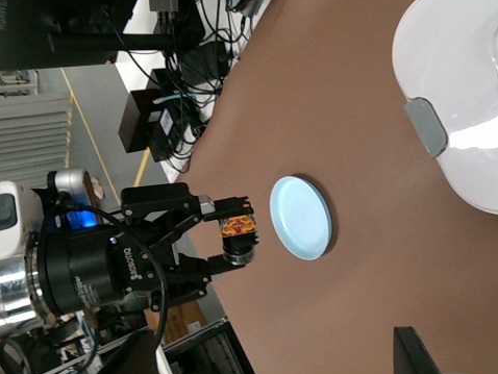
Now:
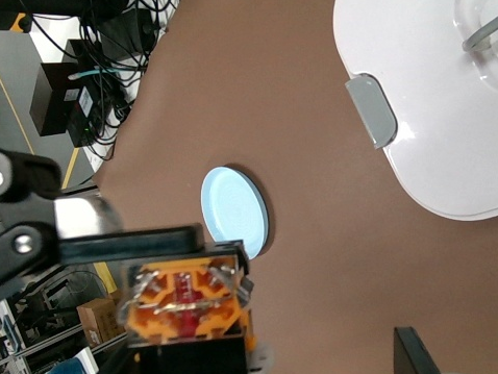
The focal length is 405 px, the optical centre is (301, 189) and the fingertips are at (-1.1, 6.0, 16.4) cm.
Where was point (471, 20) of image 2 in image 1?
out of view
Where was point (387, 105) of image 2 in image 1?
[438, 122]
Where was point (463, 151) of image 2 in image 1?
out of view
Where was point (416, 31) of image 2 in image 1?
[461, 64]
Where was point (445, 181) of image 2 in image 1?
[488, 182]
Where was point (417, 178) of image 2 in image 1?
[465, 181]
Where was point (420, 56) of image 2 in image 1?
[465, 84]
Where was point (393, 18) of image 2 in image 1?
[442, 54]
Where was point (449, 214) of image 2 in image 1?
[494, 209]
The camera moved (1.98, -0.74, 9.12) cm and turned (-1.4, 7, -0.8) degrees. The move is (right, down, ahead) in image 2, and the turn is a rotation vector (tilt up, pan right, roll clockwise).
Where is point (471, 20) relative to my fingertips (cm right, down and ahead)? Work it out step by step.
Same point in image 1: out of view, so can't triangulate
Estimated depth ~ 28.1 cm
Right of the camera ~ 11.9 cm
Down from the camera ~ -11.9 cm
From the fingertips = (right, down, depth) - fingertips = (11.9, -11.9, 28.1) - (-1.1, 6.0, 16.4) = (13.0, -17.9, 11.7) cm
Is that point where the fingertips would close? no
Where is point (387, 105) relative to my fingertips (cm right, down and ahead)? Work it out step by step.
Same point in image 1: (438, 122)
Lens distortion: small, but the shift is too small to rely on once the turn is undone
Estimated depth ~ 33.5 cm
Right of the camera = (x - centre x) * depth / focal length = (387 - 301) * 33.5 / 405 = 7.1 cm
Down from the camera = (y - centre y) * depth / focal length = (105 - 189) * 33.5 / 405 = -6.9 cm
From the fingertips = (right, down, depth) - fingertips = (7.1, -6.9, 33.5) - (-1.1, 6.0, 16.4) = (8.2, -12.9, 17.1) cm
Is that point where the fingertips would close? no
